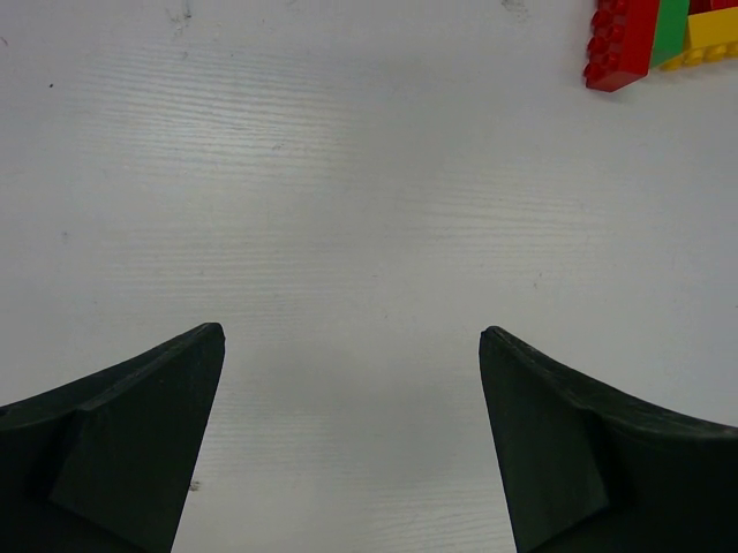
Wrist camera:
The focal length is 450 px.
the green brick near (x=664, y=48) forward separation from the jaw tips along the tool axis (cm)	18.9
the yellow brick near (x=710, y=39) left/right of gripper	right
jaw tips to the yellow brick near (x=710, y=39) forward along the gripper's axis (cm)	19.6
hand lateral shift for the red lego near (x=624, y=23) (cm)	right: 15.4
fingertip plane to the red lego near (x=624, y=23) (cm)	19.6
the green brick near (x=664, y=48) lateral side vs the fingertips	right
